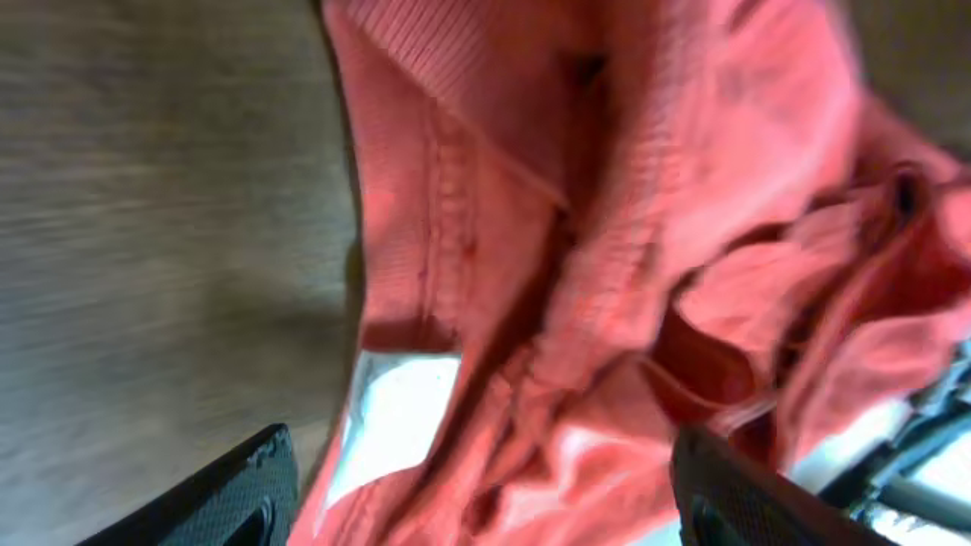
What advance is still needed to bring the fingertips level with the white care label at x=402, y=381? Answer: Close to 1.7 centimeters.
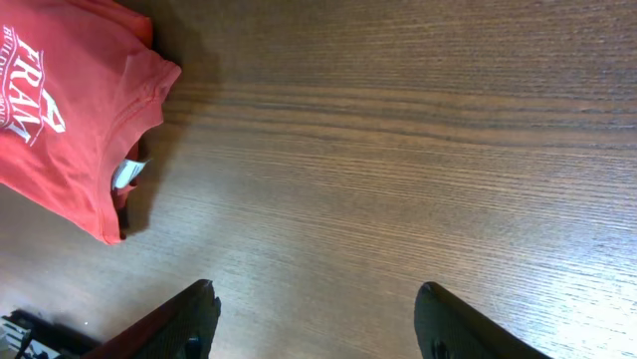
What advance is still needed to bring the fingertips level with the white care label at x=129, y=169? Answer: Close to 20.1 centimeters.
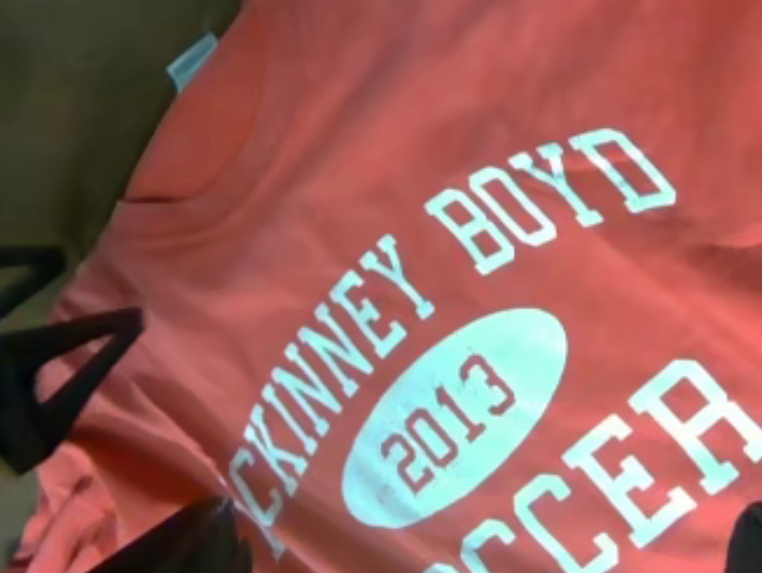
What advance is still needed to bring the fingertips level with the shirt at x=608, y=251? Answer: Close to 20.8 centimeters.
